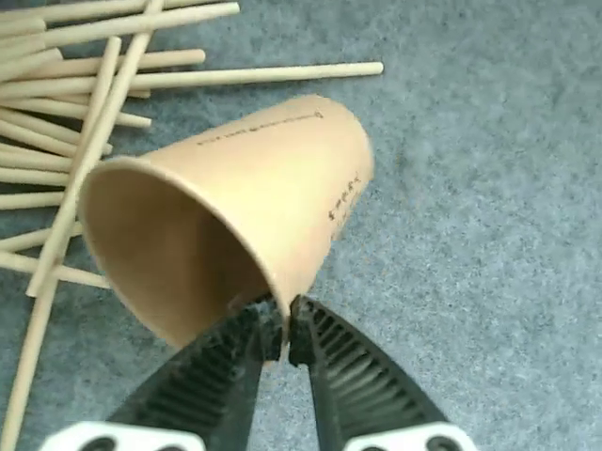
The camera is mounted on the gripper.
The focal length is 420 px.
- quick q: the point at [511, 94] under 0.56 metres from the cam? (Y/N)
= Y
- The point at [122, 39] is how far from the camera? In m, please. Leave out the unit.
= 0.170
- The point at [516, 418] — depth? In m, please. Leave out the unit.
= 0.235
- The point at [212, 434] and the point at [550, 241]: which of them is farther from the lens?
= point at [550, 241]
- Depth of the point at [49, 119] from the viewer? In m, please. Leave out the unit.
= 0.172
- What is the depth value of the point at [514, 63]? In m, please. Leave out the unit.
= 0.239
